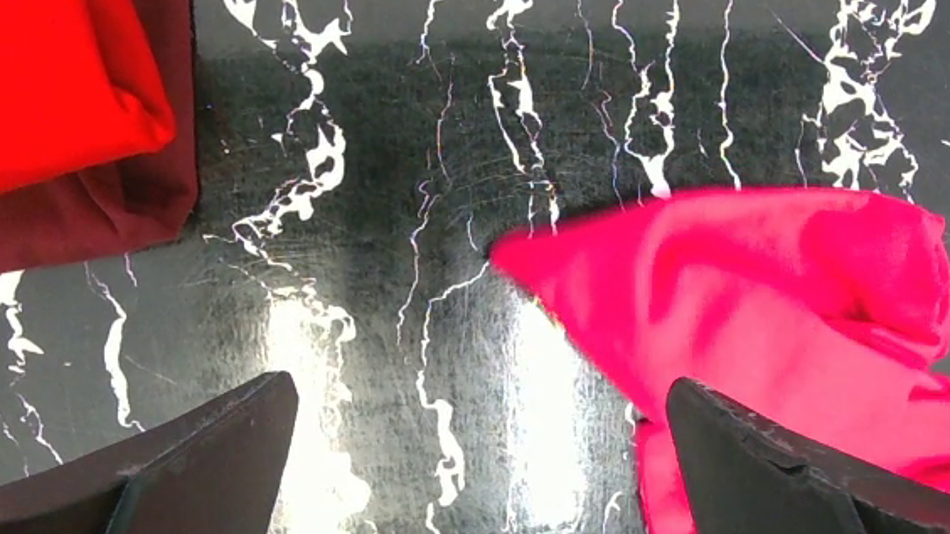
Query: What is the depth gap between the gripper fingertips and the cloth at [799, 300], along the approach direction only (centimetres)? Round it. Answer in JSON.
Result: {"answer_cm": 12}
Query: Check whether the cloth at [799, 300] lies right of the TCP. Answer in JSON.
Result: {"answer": true}
